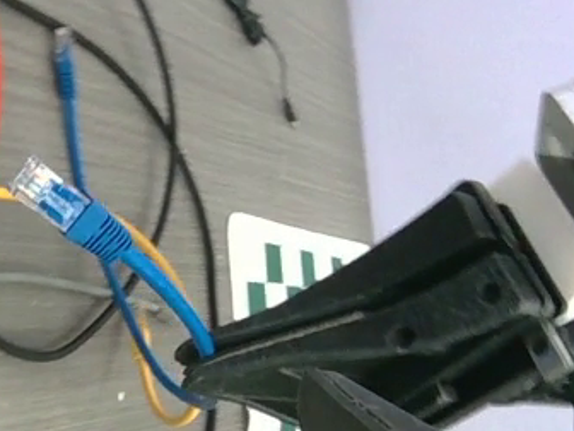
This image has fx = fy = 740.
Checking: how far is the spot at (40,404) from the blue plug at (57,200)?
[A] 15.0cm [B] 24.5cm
B
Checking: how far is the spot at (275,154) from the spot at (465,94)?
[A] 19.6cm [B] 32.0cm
B
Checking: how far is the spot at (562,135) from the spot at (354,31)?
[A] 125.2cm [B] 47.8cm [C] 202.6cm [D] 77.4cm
D
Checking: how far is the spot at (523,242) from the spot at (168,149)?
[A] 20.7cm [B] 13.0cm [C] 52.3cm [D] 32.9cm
D
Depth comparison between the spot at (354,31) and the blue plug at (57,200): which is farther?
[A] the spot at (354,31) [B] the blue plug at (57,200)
A
